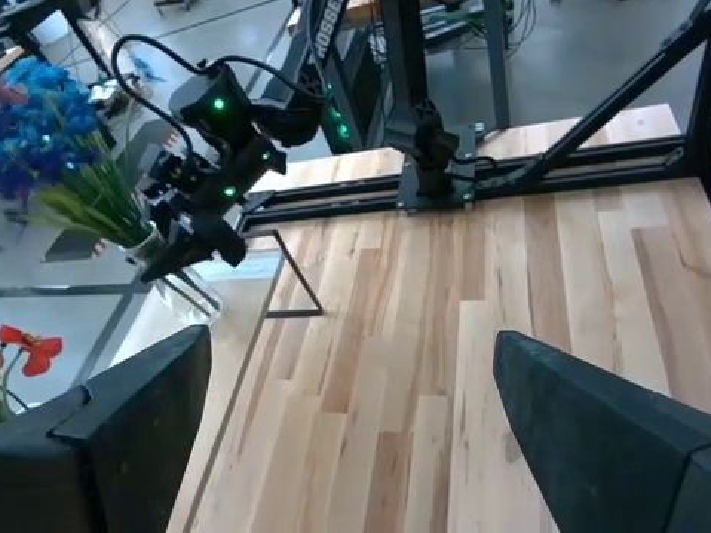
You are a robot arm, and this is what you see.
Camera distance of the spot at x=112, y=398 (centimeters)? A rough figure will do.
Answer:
7 centimeters
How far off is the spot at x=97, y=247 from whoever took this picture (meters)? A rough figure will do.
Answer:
2.74 meters
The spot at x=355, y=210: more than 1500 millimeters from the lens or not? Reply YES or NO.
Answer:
NO
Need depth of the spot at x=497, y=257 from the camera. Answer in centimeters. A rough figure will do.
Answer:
72 centimeters
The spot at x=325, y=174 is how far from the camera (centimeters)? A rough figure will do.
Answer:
98 centimeters
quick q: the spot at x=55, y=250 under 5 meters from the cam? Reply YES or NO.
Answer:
YES
